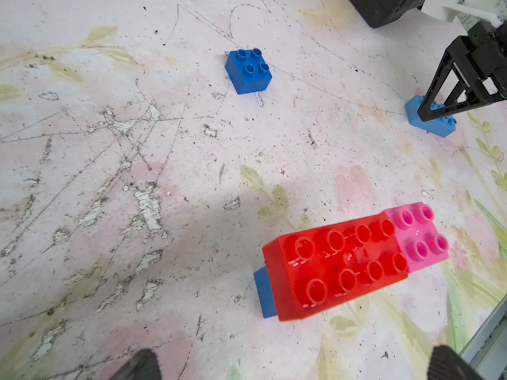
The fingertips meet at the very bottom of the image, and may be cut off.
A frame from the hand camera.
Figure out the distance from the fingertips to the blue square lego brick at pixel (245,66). Roughly 24.7cm
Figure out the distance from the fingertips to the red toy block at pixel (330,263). Roughly 4.9cm
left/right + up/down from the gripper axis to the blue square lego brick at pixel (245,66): Left: 4.4cm, then up: 5.0cm
